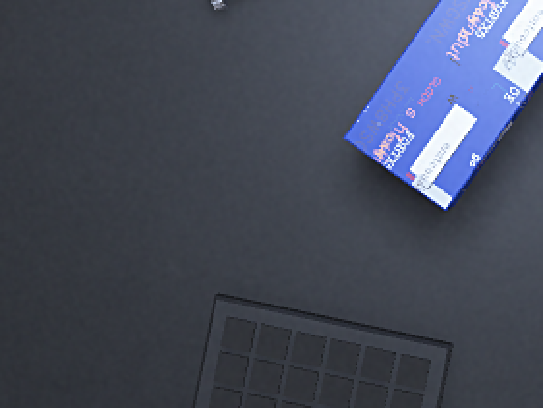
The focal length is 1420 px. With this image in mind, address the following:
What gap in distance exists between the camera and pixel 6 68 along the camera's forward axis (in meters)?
0.797

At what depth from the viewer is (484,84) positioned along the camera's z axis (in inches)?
26.43

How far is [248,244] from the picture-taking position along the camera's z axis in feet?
2.546

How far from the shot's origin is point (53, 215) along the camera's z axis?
31.30 inches

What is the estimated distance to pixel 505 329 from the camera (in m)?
0.752

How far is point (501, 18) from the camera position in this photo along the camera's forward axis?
669mm

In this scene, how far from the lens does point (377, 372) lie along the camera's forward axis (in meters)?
0.748
